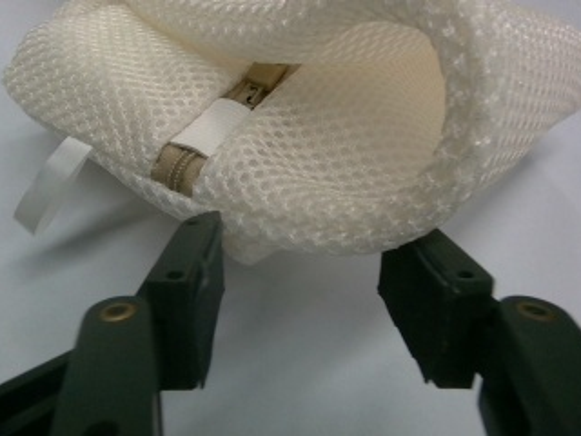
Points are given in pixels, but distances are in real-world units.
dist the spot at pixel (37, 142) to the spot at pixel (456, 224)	19.0 cm
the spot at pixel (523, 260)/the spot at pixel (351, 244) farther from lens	the spot at pixel (523, 260)
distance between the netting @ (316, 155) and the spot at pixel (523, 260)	14.2 cm
